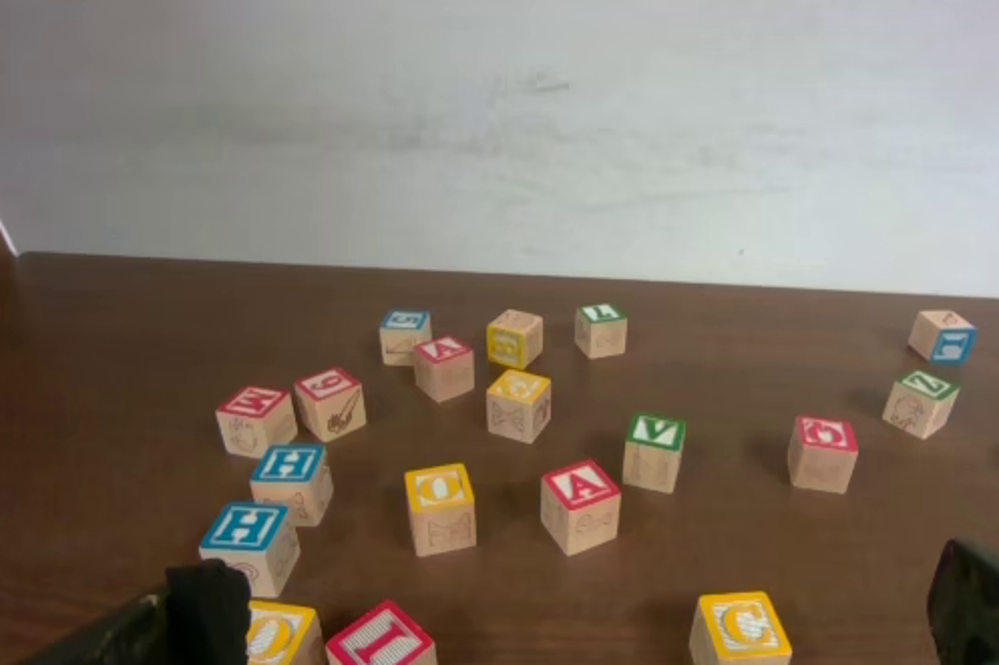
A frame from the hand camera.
how much to nudge the hand left or right for the yellow block @ (740, 619)
Round it. Use a full sentence.
The horizontal offset in the image from the tool tip to the yellow block @ (740, 619) is 7 cm to the right.
